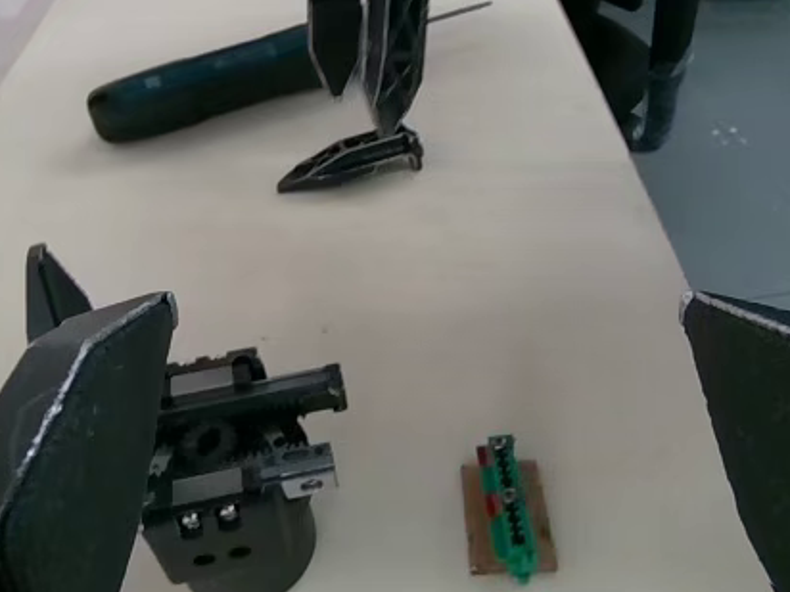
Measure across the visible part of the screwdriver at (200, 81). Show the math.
Physical size ≈ 3.3 cm
Opposite edges: (194, 59), (211, 116)
Apparent size = √((211 - 194)² + (116 - 59)²) = 59 px
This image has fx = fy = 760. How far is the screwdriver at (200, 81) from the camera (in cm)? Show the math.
Distance from the camera = focal length × physical size / apparent size = 760 × 3.3 / 59 = 42.5 cm
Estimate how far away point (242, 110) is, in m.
0.46
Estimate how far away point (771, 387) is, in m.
0.08
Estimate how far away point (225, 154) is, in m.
0.43
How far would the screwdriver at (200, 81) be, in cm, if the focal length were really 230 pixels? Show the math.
Distance from the camera = focal length × physical size / apparent size = 230 × 3.3 / 59 = 12.9 cm
